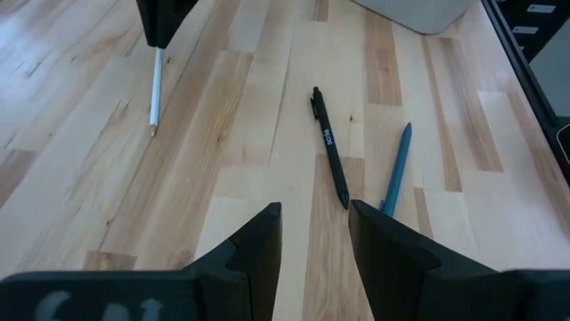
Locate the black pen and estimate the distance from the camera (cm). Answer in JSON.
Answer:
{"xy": [329, 148], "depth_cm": 27.7}

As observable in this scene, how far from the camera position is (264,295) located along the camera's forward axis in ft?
0.23

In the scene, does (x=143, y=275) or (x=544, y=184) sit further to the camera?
(x=544, y=184)

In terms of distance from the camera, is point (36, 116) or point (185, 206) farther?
point (36, 116)

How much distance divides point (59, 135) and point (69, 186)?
68 millimetres

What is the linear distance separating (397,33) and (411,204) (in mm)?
261

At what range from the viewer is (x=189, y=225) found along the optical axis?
0.24 metres

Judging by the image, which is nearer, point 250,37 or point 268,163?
point 268,163

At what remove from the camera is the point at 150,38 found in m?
0.31

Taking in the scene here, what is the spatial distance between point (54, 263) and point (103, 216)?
0.05m

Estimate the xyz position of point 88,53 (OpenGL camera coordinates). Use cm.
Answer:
(-25.5, 14.1, -36.5)

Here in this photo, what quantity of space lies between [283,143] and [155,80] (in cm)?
16.3

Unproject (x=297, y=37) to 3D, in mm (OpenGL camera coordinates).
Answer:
(14, 170, -387)

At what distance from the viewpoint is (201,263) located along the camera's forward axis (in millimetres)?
62

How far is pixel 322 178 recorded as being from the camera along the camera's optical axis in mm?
267

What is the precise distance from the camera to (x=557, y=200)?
25.5cm

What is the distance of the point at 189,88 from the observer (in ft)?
1.09

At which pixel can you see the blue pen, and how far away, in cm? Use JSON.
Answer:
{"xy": [396, 166], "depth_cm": 27.0}

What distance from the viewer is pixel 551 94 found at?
326 millimetres
